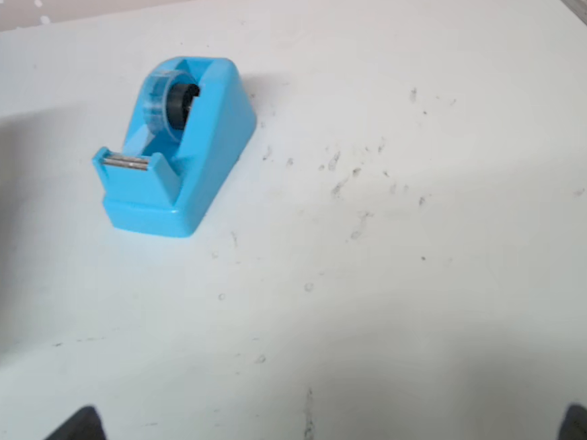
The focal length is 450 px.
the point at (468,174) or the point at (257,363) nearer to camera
The point at (257,363) is the nearer one.
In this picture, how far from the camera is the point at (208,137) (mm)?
Close to 245 millimeters.
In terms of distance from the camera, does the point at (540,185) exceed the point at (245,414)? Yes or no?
Yes
